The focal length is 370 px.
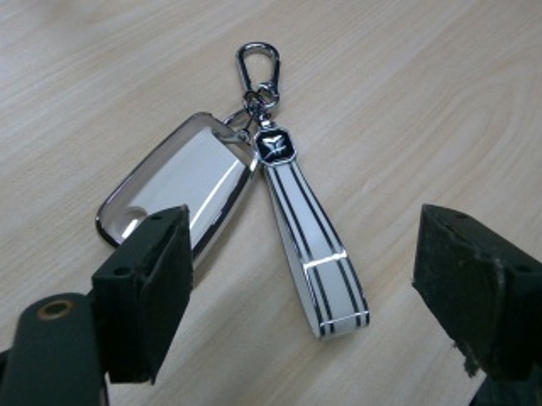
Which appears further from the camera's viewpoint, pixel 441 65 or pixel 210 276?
pixel 441 65

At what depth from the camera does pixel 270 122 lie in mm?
165

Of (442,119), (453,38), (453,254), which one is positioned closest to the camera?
(453,254)

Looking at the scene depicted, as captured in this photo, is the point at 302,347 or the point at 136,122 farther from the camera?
the point at 136,122

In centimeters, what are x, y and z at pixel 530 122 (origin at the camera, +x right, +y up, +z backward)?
(13.1, 4.0, -18.2)

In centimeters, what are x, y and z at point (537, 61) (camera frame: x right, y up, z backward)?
(14.9, 7.9, -20.2)

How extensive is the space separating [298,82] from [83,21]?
11.7cm

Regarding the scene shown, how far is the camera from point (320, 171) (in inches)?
6.35

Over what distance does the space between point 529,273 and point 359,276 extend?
0.08 metres

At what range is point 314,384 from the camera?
0.12 meters

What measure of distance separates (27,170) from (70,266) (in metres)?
0.05

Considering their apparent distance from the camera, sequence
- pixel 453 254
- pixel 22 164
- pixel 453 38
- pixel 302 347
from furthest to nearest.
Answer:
pixel 453 38, pixel 22 164, pixel 302 347, pixel 453 254

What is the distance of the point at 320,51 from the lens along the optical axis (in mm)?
194

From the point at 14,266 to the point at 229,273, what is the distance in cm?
7.9

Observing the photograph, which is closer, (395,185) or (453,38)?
(395,185)

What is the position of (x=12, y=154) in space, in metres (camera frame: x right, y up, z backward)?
(-0.109, 0.020, -0.155)

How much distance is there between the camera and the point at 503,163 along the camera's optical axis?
0.17 meters

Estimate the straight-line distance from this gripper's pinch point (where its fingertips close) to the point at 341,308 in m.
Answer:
0.03

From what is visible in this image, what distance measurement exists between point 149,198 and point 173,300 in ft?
0.21

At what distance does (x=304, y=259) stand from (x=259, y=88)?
0.294ft

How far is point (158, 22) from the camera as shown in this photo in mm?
195

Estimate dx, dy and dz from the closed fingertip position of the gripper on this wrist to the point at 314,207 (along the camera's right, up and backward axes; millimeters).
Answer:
(5, 6, -24)

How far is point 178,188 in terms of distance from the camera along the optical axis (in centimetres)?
13.9

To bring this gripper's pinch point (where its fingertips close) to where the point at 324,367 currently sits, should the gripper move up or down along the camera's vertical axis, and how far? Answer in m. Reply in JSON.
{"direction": "down", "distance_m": 0.050}

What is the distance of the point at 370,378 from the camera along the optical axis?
126 mm

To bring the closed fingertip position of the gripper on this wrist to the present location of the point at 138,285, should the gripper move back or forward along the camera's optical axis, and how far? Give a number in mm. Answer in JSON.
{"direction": "back", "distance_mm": 46}

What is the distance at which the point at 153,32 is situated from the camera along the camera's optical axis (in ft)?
0.63
